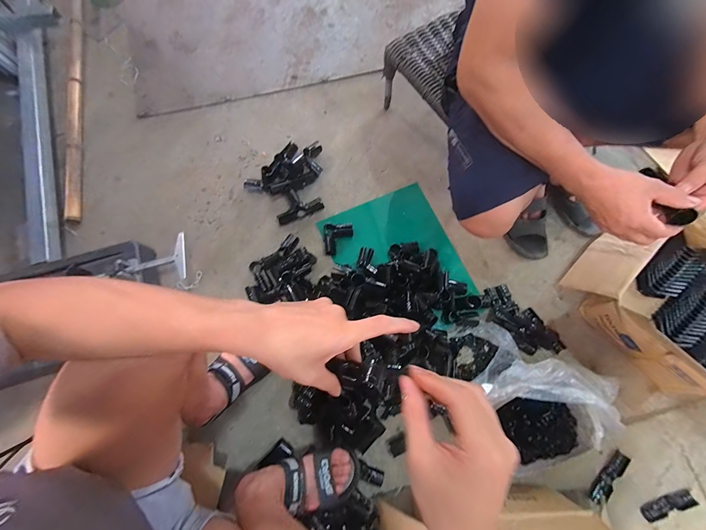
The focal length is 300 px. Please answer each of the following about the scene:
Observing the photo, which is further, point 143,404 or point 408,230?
point 408,230

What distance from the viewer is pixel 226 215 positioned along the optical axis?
0.832 m

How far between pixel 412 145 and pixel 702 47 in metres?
0.596

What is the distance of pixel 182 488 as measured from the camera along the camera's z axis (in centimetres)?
49.0

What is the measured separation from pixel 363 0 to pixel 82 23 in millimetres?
896

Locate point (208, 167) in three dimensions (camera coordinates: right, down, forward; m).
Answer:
(-0.413, -0.278, 0.860)

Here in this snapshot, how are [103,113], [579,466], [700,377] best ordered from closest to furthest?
1. [700,377]
2. [579,466]
3. [103,113]

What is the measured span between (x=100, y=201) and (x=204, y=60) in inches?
20.74

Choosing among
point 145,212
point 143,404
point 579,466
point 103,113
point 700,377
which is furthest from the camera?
point 103,113

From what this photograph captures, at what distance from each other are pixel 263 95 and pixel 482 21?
2.282 feet

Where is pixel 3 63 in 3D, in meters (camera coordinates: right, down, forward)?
(-0.955, -0.551, 0.822)

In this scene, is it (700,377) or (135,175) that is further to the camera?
(135,175)

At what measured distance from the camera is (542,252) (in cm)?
80.1

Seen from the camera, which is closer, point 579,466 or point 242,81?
point 579,466

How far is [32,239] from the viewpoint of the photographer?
31.33 inches

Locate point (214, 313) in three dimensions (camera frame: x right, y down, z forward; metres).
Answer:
(-0.130, 0.046, 0.284)

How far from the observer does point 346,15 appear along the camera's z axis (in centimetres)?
103.4

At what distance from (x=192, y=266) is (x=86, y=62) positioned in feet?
2.546

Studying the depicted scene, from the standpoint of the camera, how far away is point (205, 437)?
26.37 inches

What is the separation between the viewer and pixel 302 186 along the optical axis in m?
0.840

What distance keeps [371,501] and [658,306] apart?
802 mm

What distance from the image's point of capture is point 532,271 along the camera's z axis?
81.0 centimetres

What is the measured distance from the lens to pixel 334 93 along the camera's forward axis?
3.101ft
